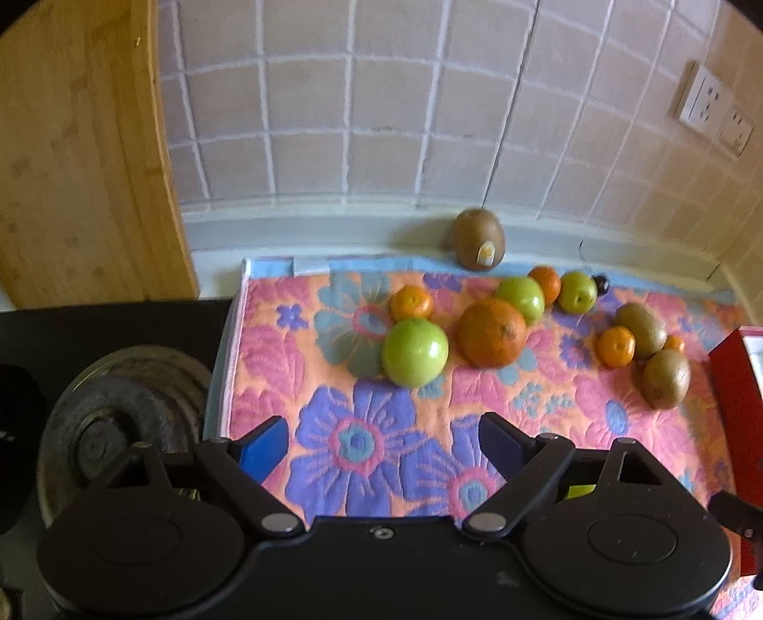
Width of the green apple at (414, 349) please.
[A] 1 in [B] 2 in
[B]
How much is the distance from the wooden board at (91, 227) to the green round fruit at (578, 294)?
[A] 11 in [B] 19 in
[B]
